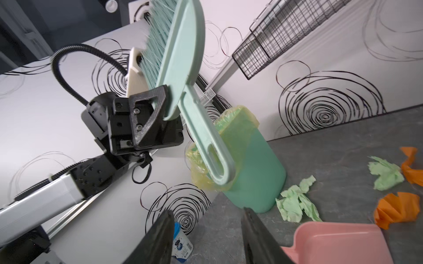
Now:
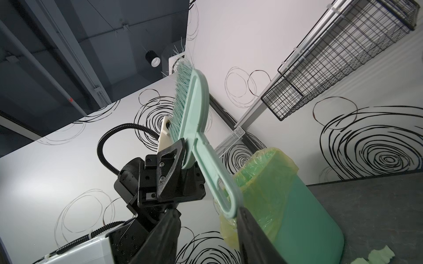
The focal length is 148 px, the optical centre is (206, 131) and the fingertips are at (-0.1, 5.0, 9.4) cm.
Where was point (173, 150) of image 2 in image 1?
[152, 97]
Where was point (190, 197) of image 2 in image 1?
[169, 144]
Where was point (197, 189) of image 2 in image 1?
[176, 137]
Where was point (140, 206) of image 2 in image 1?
[114, 149]
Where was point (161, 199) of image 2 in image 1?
[138, 147]
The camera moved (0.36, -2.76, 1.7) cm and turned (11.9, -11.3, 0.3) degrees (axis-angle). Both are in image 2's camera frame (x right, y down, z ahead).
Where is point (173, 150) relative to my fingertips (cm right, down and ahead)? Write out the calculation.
Match in image 1: (152, 97)
Lens distortion: small, but non-square pixels can throw off triangulation
Estimated depth ≈ 19.8 cm
Right of the camera = (x − centre x) × depth / focal length = (173 − 206) × 19.8 / 148 = -4.4 cm
Down from the camera = (y − centre y) × depth / focal length = (150 − 131) × 19.8 / 148 = 2.5 cm
Offset = (right, down, depth) − fingertips = (-4.4, 2.5, 19.8) − (-0.1, 5.0, 9.4) = (-4.3, -2.5, 10.4) cm
Between the fingers? no
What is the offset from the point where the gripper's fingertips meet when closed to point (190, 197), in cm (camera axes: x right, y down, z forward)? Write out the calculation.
Match in image 1: (169, 144)
Lens distortion: small, but non-square pixels can throw off triangulation
Estimated depth ≈ 21.8 cm
Right of the camera ≈ -2.4 cm
Down from the camera ≈ 9.1 cm
Offset = (right, down, depth) − fingertips = (-2.4, 9.1, 21.8) − (-0.1, 5.0, 9.4) = (-2.3, 4.1, 12.4) cm
Between the fingers? no
